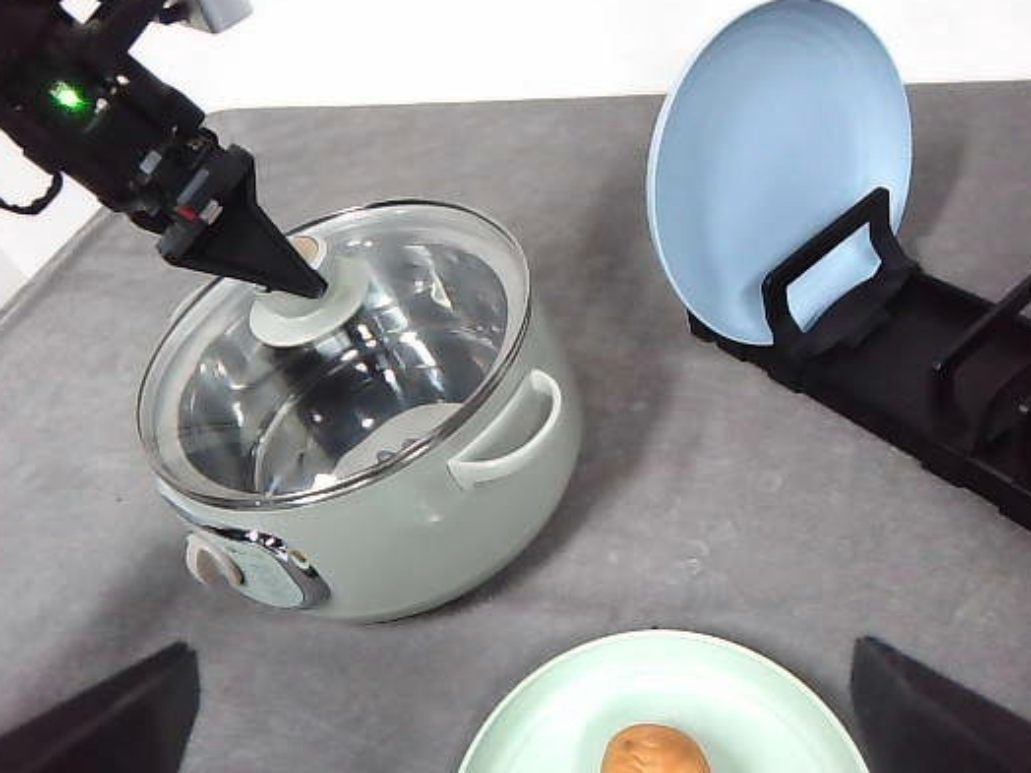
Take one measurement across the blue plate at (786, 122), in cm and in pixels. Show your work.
Actual size ≈ 18.6 cm
Opposite edges: (663, 260), (888, 56)
Size in the image = √((888 - 663)² + (260 - 56)²) = 304 px
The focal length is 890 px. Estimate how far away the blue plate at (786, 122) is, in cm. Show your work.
Distance = focal length × actual size / size in the image = 890 × 18.6 / 304 = 54.5 cm
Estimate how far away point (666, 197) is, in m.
0.514
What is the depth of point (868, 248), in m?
0.579
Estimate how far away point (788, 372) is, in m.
0.560
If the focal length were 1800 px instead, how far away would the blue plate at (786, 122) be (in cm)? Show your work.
Distance = focal length × actual size / size in the image = 1800 × 18.6 / 304 = 110.1 cm
